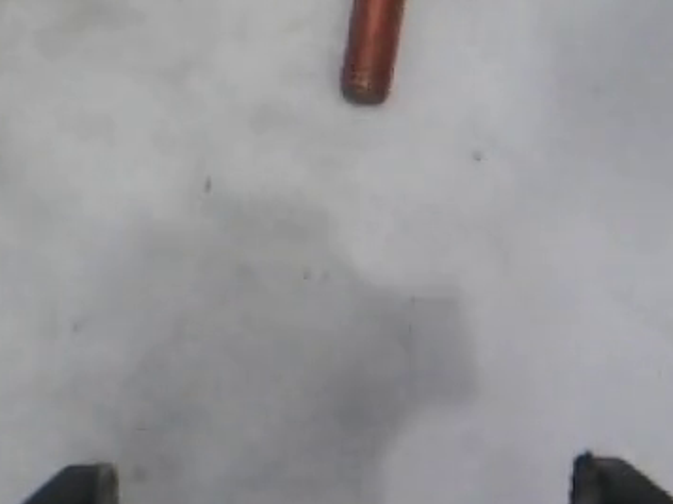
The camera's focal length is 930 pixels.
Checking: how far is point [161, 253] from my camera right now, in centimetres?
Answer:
Estimated at 15.8 centimetres.
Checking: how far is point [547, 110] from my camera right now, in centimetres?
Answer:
Estimated at 18.3 centimetres.
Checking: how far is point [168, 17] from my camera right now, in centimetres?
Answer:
Estimated at 16.2 centimetres.
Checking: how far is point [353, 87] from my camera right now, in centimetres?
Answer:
Estimated at 16.8 centimetres.
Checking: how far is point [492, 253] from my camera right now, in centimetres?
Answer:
Estimated at 17.7 centimetres.
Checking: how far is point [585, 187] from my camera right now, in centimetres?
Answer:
Estimated at 18.4 centimetres.
